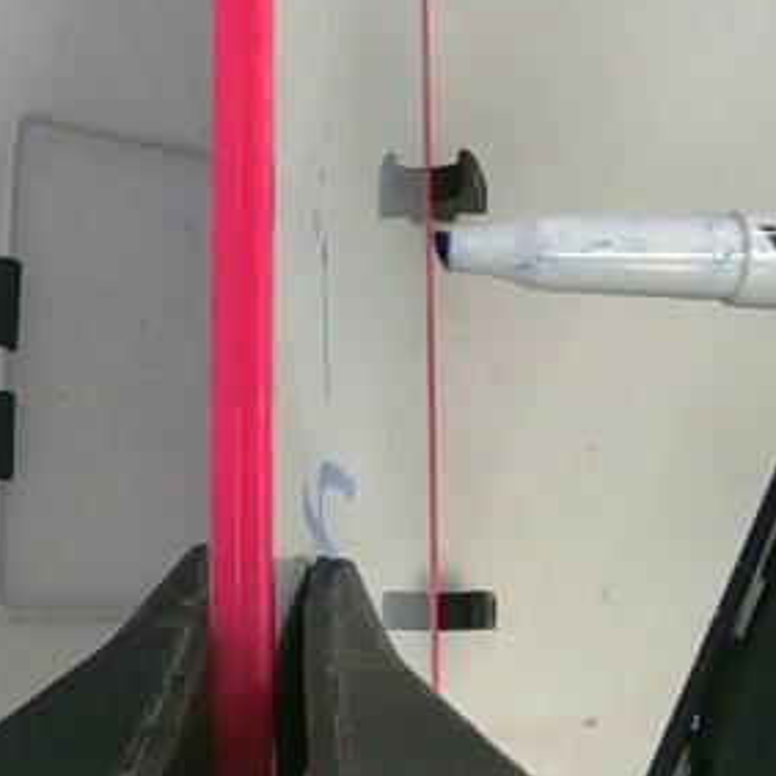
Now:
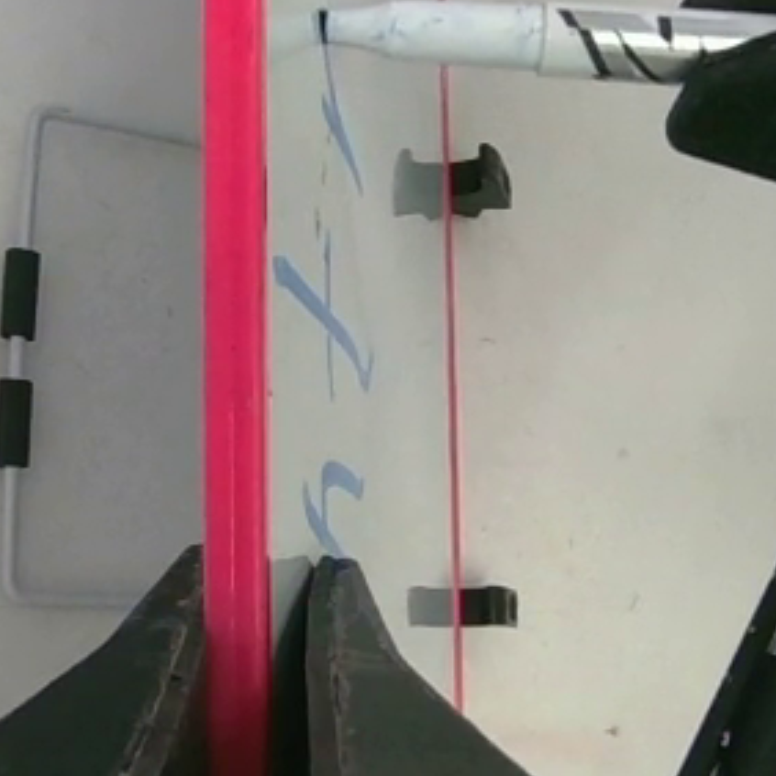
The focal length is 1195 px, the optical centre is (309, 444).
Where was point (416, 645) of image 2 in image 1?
[404, 646]
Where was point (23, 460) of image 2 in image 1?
[7, 473]
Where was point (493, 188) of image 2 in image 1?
[471, 194]
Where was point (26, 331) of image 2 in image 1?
[8, 341]
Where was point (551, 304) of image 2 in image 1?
[520, 302]
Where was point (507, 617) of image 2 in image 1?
[485, 619]
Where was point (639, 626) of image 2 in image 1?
[612, 618]
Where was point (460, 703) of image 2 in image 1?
[452, 702]
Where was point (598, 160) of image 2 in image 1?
[560, 158]
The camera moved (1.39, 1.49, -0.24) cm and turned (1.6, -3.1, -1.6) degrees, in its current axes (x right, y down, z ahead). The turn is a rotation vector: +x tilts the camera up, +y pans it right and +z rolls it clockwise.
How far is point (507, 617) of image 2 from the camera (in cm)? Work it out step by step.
Same point in image 1: (485, 619)
Lens distortion: small
With the camera's turn undone = (485, 619) rotated by (-1.6, 3.1, 1.6) degrees = (547, 661)
Shift in y = 661 - 617 = 44 px
Pixels from centre = 661 - 444 = 217 px
Depth = (focal length * move down - pixels from centre * move ahead) / shift = (1195 * 1.49 - 217 * (-0.24)) / 44 = (1780.55 - (-52.08)) / 44 = 1832.63 / 44 = 41.7 cm
